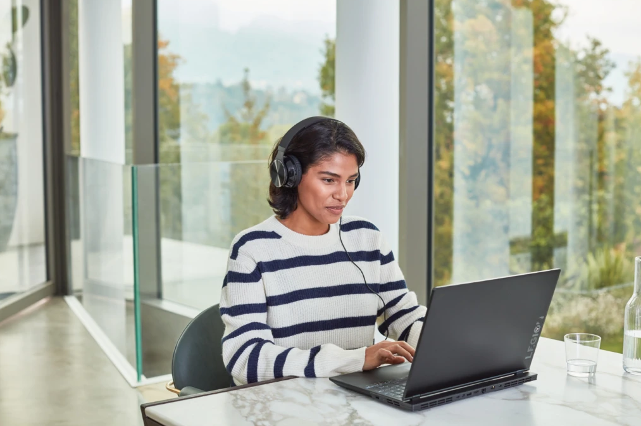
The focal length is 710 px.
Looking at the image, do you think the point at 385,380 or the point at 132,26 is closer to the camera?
the point at 385,380

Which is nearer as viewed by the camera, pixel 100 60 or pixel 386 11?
pixel 386 11

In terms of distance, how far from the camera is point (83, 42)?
17.5ft

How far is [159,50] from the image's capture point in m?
4.41

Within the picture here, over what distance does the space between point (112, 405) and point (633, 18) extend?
2.82 meters

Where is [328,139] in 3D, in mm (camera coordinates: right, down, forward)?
(19, -186, 1787)

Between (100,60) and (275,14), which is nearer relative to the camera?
(275,14)

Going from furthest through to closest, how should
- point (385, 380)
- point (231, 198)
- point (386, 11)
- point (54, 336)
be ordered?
point (54, 336) → point (231, 198) → point (386, 11) → point (385, 380)

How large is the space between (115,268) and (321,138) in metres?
2.84

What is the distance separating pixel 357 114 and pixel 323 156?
1.16 meters

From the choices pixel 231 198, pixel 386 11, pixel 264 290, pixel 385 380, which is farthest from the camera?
pixel 231 198

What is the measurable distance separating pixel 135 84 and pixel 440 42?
1.92 m

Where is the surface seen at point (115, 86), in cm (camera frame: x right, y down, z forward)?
(-137, -84, 470)

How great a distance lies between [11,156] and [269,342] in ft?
15.4

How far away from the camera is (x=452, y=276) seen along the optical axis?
9.59 ft

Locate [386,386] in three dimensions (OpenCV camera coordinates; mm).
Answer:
(130, 339, 1380)

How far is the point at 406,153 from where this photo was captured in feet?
9.24

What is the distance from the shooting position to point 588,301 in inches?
97.9

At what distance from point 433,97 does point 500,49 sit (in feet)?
1.10

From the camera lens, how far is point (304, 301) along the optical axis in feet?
5.87

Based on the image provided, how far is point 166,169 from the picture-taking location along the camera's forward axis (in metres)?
3.90

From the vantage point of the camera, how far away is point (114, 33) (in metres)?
4.69

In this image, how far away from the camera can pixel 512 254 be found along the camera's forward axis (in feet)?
8.92
